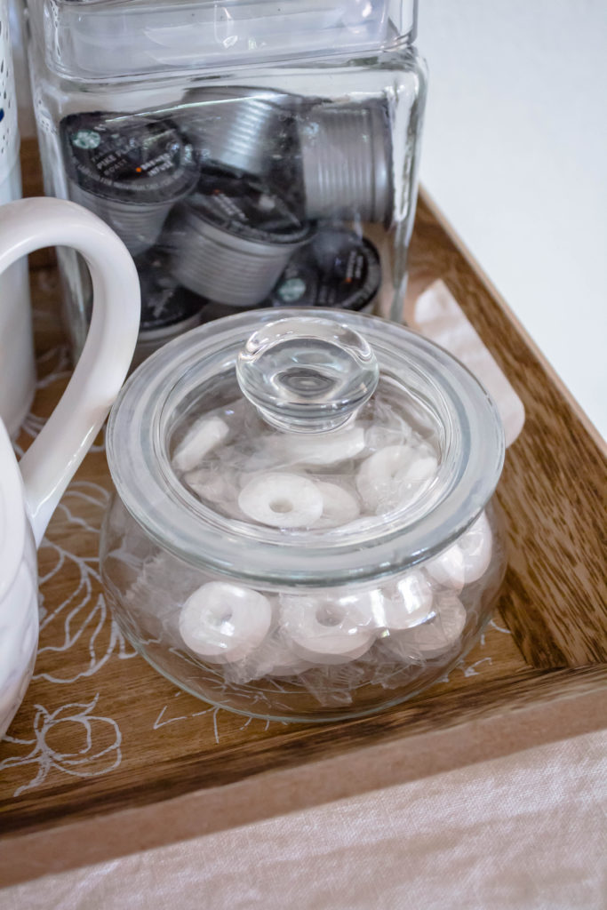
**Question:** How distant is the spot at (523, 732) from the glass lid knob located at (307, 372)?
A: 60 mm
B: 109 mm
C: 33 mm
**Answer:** B

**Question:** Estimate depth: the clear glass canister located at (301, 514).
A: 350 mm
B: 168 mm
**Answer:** A

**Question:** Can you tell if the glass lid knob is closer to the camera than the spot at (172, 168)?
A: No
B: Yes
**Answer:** B

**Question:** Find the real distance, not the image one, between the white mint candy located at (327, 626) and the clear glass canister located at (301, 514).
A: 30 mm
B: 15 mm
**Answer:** A

